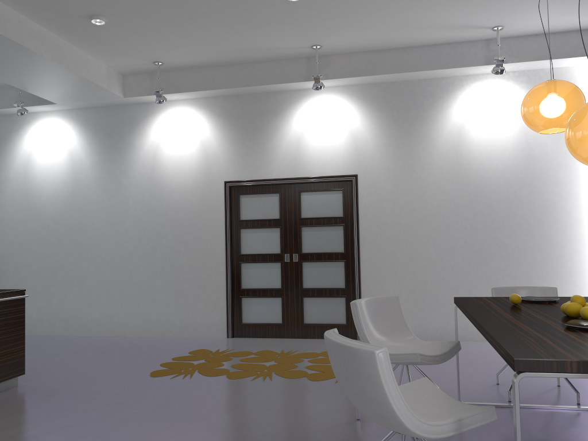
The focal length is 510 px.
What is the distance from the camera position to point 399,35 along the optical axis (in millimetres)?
5691

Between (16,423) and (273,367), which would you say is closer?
(16,423)

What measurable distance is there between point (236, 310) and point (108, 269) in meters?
1.91

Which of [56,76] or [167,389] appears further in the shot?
[56,76]

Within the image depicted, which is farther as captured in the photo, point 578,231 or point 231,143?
point 231,143

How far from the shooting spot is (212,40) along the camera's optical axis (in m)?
5.69

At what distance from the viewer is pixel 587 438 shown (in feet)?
10.00

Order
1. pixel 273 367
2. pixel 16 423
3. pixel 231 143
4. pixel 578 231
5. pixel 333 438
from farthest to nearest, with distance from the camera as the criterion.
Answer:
pixel 231 143
pixel 578 231
pixel 273 367
pixel 16 423
pixel 333 438

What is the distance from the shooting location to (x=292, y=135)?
260 inches

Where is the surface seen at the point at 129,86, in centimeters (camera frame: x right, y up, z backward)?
(-219, 178, -677)

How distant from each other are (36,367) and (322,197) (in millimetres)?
3738

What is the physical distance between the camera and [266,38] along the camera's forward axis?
18.6 feet

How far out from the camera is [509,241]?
6.00 m

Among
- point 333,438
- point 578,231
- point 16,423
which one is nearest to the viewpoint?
point 333,438

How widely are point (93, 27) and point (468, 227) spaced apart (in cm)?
474

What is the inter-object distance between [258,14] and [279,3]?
0.32 metres

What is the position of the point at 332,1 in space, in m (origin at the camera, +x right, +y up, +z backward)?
(0.36, 2.08, -4.84)

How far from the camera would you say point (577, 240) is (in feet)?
19.2

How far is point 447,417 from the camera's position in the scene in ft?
6.81

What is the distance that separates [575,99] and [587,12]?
301 cm

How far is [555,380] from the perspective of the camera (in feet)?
14.1

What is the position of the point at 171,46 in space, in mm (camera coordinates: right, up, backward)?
(-1396, 1995, -5828)

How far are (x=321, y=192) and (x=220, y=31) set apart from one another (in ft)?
7.49
